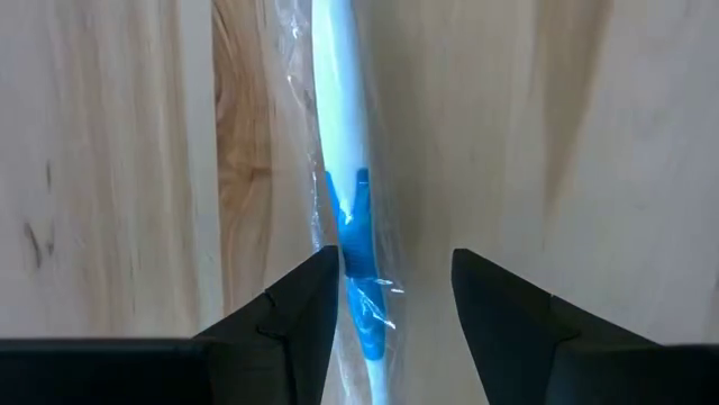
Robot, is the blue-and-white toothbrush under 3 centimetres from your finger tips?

nope

